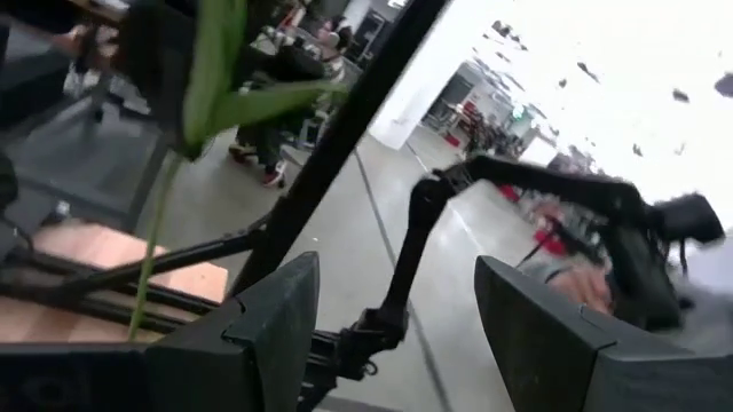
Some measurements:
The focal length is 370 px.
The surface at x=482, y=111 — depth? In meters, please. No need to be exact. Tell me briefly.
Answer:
Its depth is about 5.5 meters.
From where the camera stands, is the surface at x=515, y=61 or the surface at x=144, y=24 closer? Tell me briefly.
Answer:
The surface at x=144, y=24, by the look of it.
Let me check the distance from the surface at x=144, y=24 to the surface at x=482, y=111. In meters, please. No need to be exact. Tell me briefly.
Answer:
Around 5.8 meters, point to point.
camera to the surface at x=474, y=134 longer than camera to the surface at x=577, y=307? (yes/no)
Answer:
Yes.
